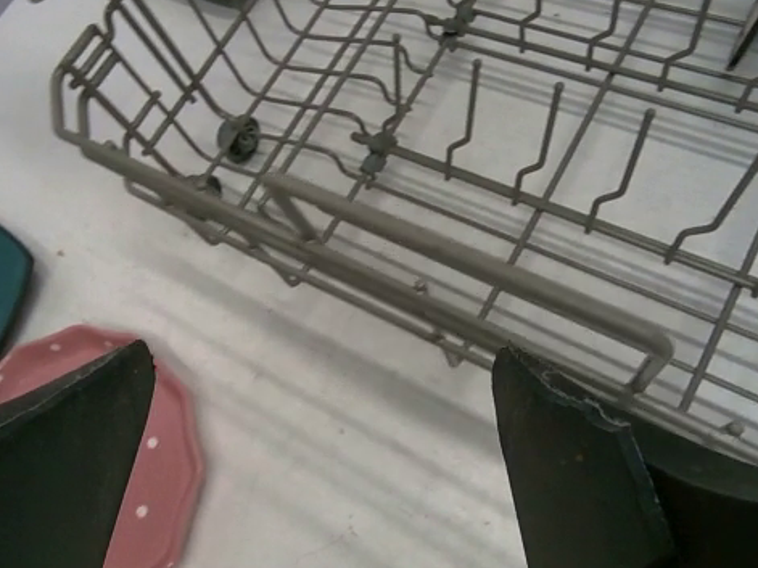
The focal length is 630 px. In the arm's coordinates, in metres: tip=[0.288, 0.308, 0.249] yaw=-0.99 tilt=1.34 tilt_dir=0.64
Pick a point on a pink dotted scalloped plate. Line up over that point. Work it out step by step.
Pink dotted scalloped plate: at (160, 502)
Where the gripper would land: (444, 492)
Offset right in the picture ≈ -0.170 m
Offset up in the picture ≈ -0.002 m
Picture right, in the arm's axes = (cos(yaw), sin(yaw)) = (cos(-0.99), sin(-0.99)) = (0.549, -0.836)
Picture up, in the arm's axes = (-sin(yaw), cos(yaw)) = (0.836, 0.549)
Move = offset right · picture right + offset up · picture up = -0.170 · (0.549, -0.836) + (-0.002) · (0.836, 0.549) = (-0.095, 0.141) m
Goal = tip + move = (0.288, 0.308) + (-0.095, 0.141) = (0.193, 0.449) m
Length of the move = √((-0.095)² + 0.141²) = 0.170 m
Lined up already (within 0.02 m)? 0.170 ≥ 0.02, so no
